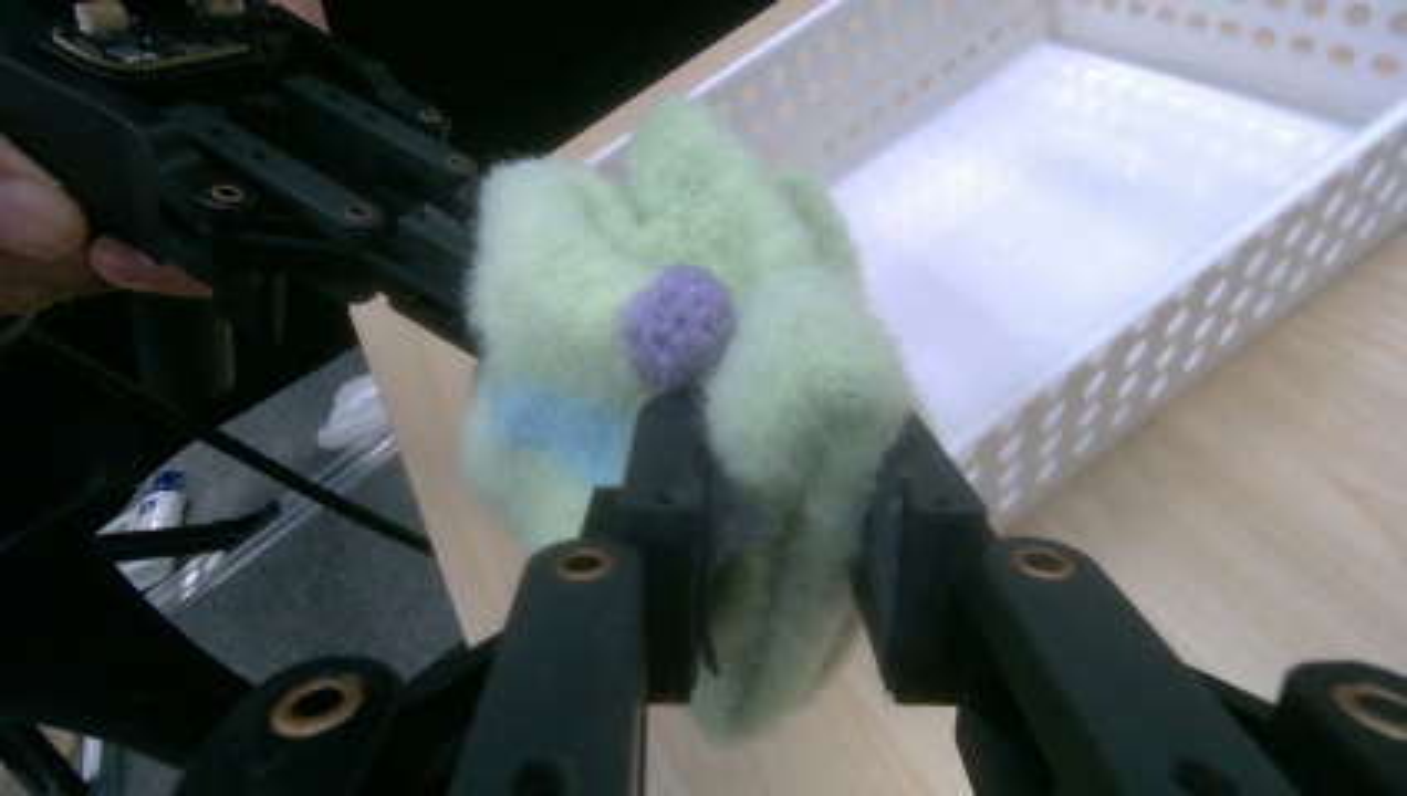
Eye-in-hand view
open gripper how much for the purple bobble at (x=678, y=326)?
1.5 centimetres

